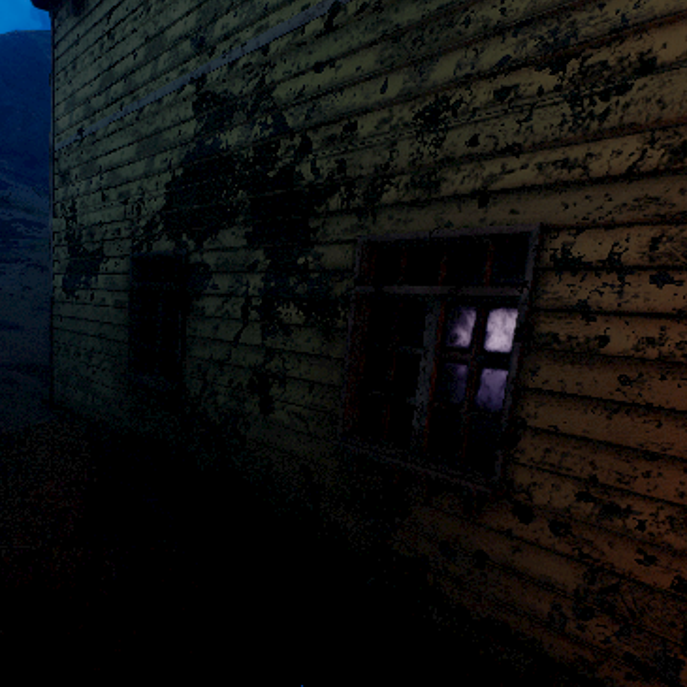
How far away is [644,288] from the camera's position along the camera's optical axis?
3060mm

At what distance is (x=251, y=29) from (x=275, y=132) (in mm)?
1043

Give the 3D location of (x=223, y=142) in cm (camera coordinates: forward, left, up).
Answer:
(598, 115, 182)

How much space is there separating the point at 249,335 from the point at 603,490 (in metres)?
3.36

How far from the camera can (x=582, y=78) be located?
11.2ft

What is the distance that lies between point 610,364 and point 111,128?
23.1 ft

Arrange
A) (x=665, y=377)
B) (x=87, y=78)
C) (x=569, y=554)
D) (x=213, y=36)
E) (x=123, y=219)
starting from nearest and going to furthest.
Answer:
(x=665, y=377)
(x=569, y=554)
(x=213, y=36)
(x=123, y=219)
(x=87, y=78)

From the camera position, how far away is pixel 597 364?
319 centimetres

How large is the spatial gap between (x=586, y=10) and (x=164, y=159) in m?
4.70

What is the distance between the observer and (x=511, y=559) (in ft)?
11.2

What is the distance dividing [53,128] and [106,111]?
7.10 feet

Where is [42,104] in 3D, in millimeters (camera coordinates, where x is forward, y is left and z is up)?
(43371, 20853, 16000)

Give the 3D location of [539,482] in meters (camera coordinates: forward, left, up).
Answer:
(3.35, -1.08, -0.79)

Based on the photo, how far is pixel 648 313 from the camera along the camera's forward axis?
9.93ft

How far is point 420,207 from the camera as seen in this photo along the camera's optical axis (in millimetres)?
4134

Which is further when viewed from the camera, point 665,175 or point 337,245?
point 337,245

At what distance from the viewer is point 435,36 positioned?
163 inches

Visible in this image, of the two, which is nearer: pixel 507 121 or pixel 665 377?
pixel 665 377

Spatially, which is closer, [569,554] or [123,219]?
[569,554]

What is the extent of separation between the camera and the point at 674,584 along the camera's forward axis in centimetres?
279

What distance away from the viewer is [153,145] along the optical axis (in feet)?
23.3

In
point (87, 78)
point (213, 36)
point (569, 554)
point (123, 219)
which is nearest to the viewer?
point (569, 554)

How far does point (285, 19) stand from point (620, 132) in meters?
3.16
